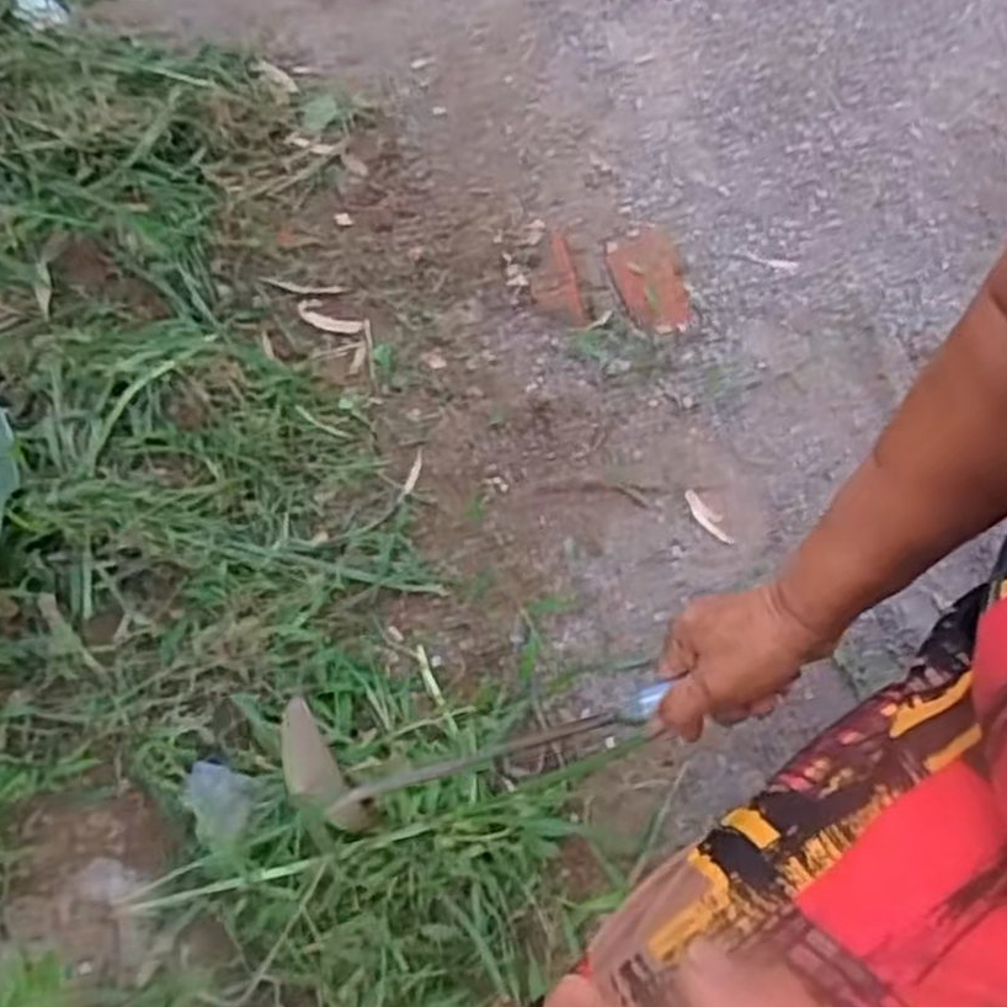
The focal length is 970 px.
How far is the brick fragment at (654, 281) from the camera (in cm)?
87.4
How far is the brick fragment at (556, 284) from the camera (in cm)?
89.8
